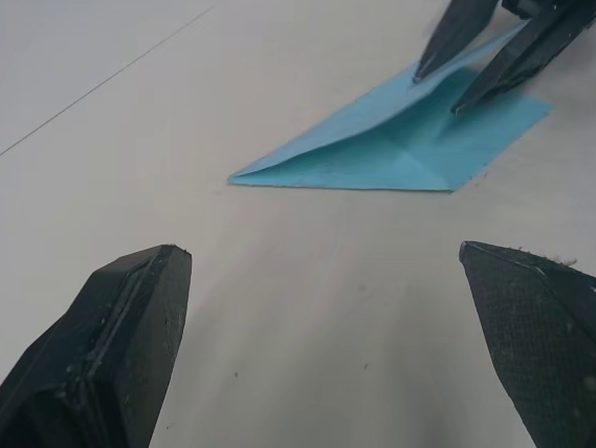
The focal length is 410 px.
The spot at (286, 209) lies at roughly 18.4 cm from the camera.
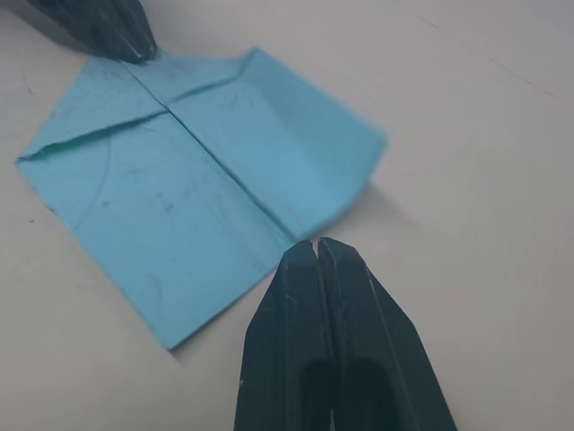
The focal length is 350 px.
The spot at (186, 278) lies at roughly 9.6 cm from the camera.
